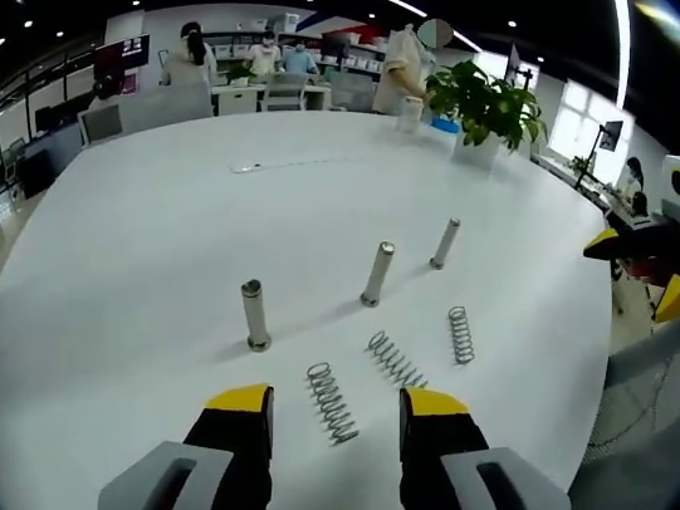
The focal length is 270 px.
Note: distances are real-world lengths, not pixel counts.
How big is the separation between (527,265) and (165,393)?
17.21 inches

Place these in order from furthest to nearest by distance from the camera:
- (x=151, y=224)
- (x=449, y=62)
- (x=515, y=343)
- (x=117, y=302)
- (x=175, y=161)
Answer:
(x=449, y=62) → (x=175, y=161) → (x=151, y=224) → (x=515, y=343) → (x=117, y=302)

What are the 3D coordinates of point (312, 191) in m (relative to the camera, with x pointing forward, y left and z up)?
(0.376, 0.040, 0.092)

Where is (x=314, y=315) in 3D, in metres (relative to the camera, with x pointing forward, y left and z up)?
(0.203, 0.020, -0.048)

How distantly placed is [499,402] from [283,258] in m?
0.231

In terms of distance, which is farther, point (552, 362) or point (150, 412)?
point (552, 362)

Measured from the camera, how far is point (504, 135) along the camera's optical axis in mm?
625

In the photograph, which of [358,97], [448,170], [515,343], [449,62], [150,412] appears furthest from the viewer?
[449,62]

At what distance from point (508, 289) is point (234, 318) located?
290 millimetres

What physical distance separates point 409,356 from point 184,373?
0.534ft

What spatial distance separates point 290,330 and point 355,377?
58 millimetres

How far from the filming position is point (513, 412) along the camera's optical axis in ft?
0.483

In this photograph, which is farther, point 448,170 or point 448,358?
point 448,170

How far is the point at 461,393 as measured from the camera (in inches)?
6.35

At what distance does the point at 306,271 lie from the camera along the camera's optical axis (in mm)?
241

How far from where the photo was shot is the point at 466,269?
0.930ft

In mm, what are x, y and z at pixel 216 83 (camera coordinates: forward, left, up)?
(3343, 2000, 2828)

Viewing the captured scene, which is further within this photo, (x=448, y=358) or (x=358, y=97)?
(x=358, y=97)

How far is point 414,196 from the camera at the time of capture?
0.418 m

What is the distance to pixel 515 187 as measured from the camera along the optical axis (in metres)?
0.652

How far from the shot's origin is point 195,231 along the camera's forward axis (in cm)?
26.6

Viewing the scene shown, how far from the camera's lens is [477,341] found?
0.203 meters

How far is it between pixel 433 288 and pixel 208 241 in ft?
0.768
